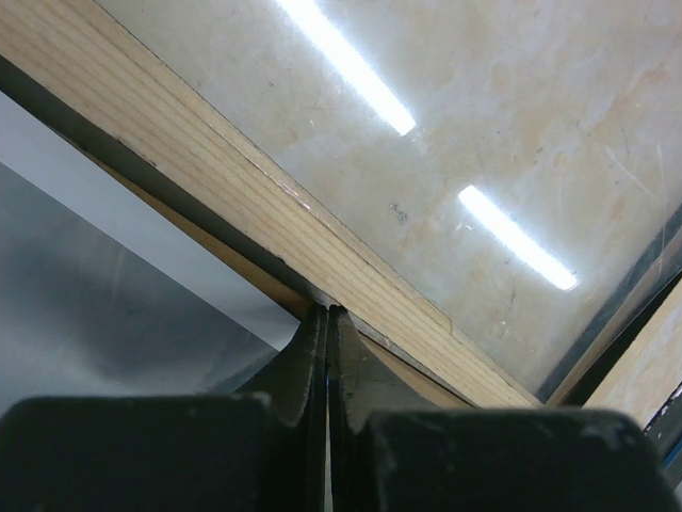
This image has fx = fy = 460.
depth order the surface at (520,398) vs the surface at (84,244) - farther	the surface at (520,398)
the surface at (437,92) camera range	15.0 cm
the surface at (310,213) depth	13.9 cm
